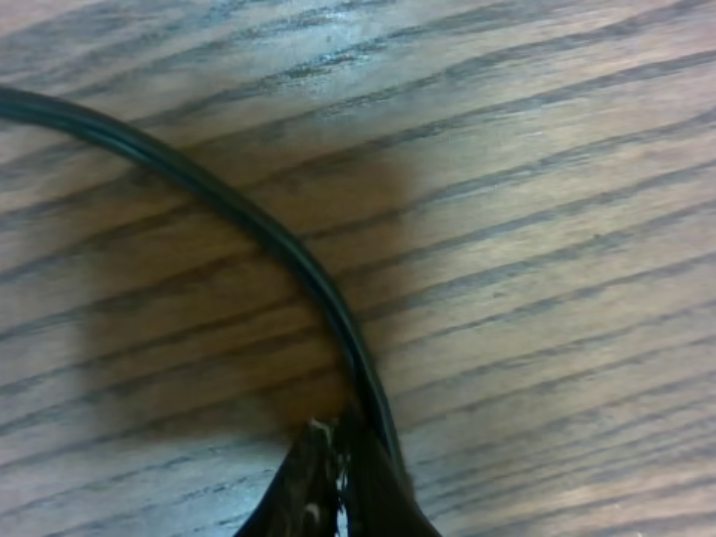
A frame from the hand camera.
How far does pixel 581,90 lie from the point of view of this shot? (Unit: cm) Leave out the unit.

9.1

How far does pixel 364,457 lie from the point of view of this shot? (Unit: cm) Leave out the unit.

7.5

How far does pixel 308,407 lie from the point of view of this shot? (Unit: cm) Leave out the unit.

9.6

How far does pixel 5,409 lie from the point of view of this shot? (Unit: cm) Leave out the unit.

8.6

How far does pixel 697,220 lie from the point of view of this shot? (Unit: cm) Leave out the unit.

10.1

How far does pixel 308,257 lie from the point of view of this shot? (Unit: cm) Leave out the unit.

8.8

Tell me the distance from the camera to pixel 694,454. (Unit: cm) Leave out the unit.

11.5

What is the Euclidean distance between pixel 308,257 and pixel 5,409? (Unit: cm) Leave out the unit.

6.2

